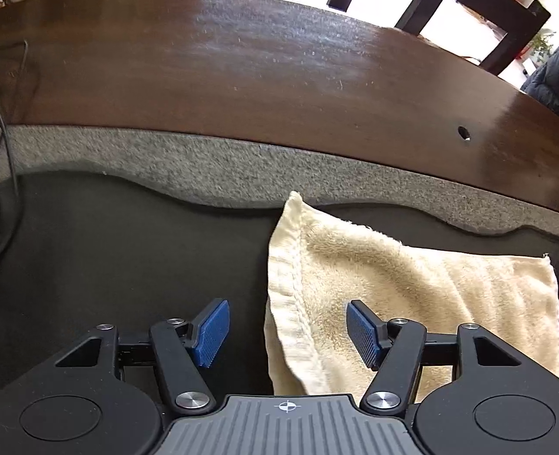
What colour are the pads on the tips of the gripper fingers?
Blue

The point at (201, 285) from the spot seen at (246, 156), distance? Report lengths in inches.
3.7

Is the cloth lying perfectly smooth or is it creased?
The cloth is creased, with soft folds running through it.

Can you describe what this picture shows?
A cream cloth lies on a black surface in front of a two-armed black gripper with blue pads, with a grey fabric-like strip and a dark brown wooden edge behind it.

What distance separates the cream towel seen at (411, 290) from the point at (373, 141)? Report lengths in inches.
5.1

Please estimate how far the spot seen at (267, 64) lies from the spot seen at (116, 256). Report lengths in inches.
7.6

